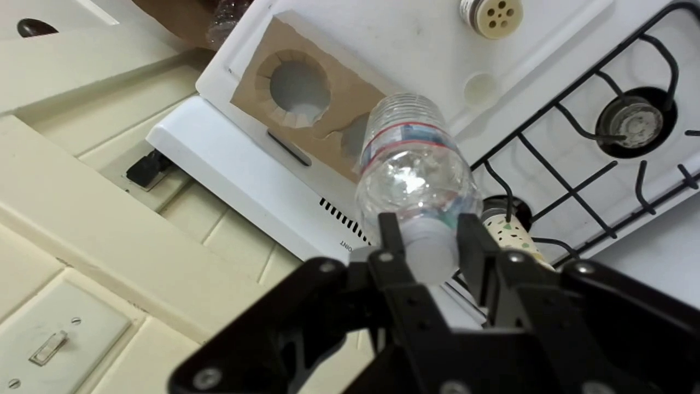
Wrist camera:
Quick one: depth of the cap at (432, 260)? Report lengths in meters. 0.165 m
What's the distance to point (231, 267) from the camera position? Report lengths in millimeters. 469 mm
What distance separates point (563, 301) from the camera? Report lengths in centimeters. 9.8 cm
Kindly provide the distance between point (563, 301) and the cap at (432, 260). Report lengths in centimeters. 7.0 cm
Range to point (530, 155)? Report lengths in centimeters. 57.5 cm
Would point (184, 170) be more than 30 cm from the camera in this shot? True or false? true
